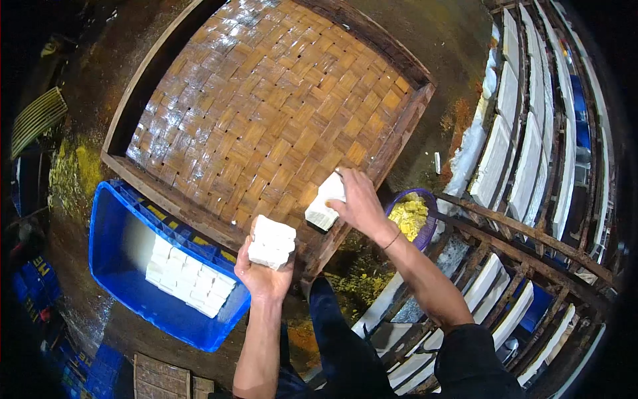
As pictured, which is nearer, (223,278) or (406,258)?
(406,258)

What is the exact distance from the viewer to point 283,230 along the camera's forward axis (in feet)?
1.019

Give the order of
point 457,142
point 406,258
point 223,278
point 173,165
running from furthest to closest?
point 457,142, point 223,278, point 173,165, point 406,258

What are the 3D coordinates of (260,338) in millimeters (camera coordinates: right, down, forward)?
(-97, 227, 276)

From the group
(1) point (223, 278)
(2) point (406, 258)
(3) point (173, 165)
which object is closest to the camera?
(2) point (406, 258)

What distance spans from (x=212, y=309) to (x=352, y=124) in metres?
0.707

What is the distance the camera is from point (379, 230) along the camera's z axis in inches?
12.74

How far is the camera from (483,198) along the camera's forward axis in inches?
31.47

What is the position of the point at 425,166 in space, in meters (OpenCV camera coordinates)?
(0.606, -0.197, 1.040)

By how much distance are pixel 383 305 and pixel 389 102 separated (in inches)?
50.84

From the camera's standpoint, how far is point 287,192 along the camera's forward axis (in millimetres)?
430

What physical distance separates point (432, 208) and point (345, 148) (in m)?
0.765

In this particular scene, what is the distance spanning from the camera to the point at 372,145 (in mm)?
451

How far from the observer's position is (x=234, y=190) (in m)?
0.403

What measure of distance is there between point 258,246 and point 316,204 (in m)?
0.179

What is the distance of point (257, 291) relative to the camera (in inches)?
11.98

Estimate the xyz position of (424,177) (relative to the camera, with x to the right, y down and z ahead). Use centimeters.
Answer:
(60.3, -13.4, 105.3)

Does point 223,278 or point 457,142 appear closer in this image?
point 223,278

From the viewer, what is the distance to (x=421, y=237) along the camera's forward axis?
1.005 meters

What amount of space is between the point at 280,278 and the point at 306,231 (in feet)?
0.517

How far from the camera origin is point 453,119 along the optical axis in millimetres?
1013

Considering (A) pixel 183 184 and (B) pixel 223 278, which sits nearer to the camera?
(A) pixel 183 184

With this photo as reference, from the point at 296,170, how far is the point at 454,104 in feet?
3.962
